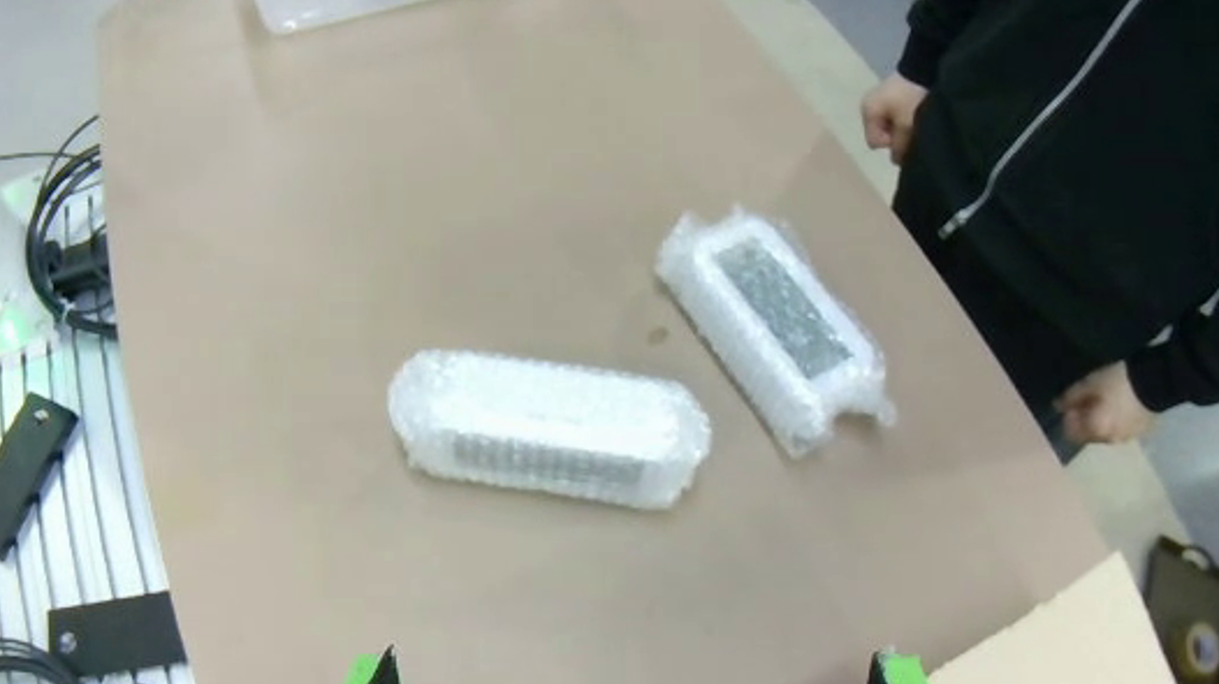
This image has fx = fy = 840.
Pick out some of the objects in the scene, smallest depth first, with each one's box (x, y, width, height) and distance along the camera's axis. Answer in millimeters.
- bubble wrapped package: [389, 350, 322, 160], 451 mm
- bubble wrapped package: [656, 211, 236, 246], 518 mm
- black flat plate: [49, 591, 136, 86], 576 mm

